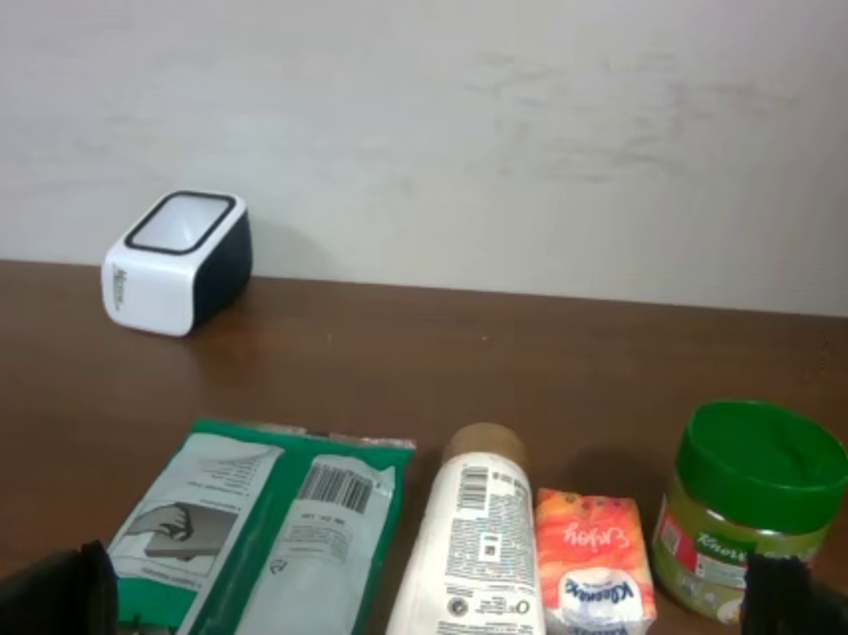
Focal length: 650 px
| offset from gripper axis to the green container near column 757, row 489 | Right 137 mm, then down 85 mm. |
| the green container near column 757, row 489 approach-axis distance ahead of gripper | 141 mm. |
